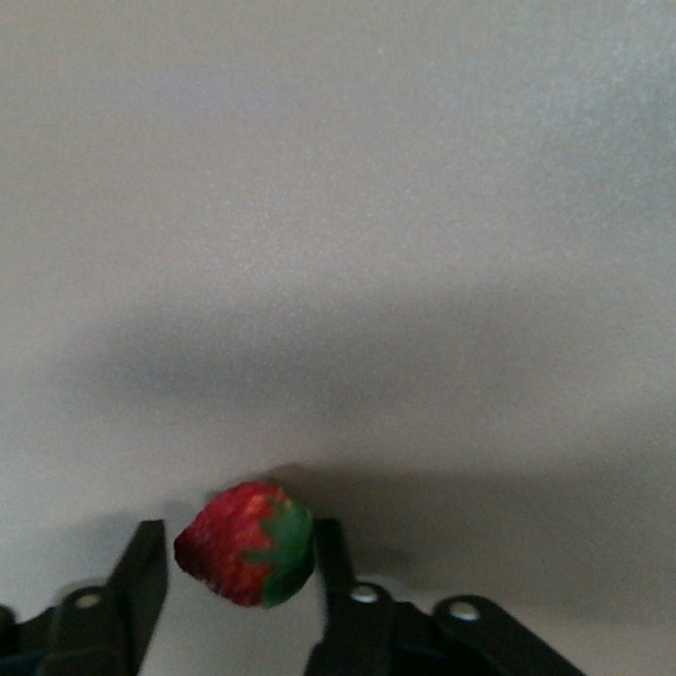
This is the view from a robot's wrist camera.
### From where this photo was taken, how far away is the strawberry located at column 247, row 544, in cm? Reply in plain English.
The strawberry located at column 247, row 544 lies at roughly 13.7 cm from the camera.

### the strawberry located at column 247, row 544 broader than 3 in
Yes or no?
No

